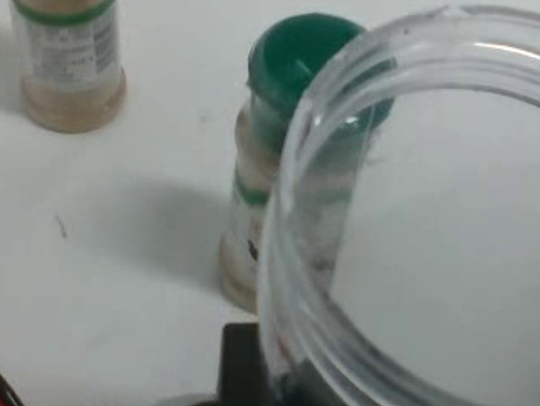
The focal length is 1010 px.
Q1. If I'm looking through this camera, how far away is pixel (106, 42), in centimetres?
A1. 34.6

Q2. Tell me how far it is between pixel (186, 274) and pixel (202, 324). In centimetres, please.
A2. 2.0

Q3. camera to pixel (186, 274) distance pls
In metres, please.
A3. 0.341

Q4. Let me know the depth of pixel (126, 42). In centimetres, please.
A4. 39.9

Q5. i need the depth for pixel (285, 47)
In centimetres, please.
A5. 26.3

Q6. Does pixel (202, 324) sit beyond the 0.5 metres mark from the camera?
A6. no

